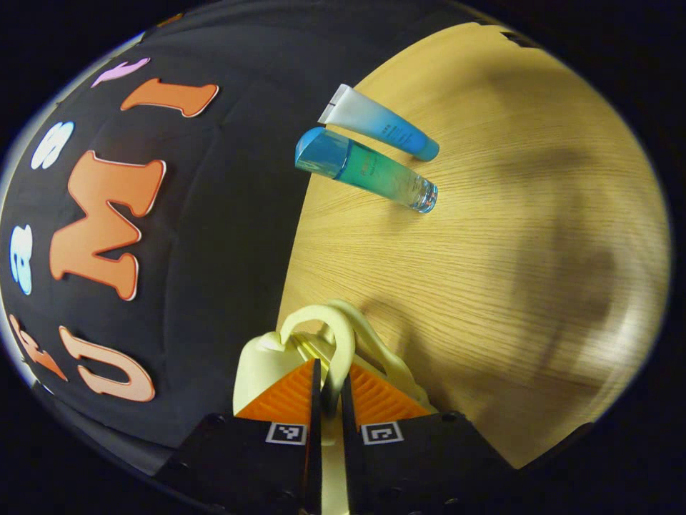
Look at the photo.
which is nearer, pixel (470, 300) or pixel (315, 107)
pixel (470, 300)
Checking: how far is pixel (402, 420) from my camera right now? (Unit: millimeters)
64 millimetres
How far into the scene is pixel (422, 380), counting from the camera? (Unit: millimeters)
157 millimetres
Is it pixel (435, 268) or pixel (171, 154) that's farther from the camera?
pixel (171, 154)
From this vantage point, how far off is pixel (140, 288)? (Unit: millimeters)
337 millimetres
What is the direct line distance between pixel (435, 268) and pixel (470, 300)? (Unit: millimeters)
46 millimetres
